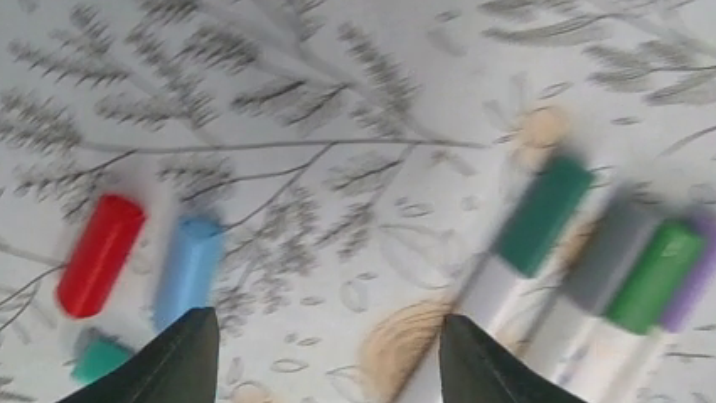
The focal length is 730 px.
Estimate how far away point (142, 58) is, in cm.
16.4
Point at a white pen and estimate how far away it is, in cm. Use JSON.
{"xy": [491, 295], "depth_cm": 19.2}
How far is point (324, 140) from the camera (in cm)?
17.5
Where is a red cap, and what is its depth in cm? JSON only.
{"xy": [115, 226], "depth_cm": 17.2}
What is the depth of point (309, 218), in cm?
18.4
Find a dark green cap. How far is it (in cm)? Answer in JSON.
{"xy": [674, 248], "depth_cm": 18.4}
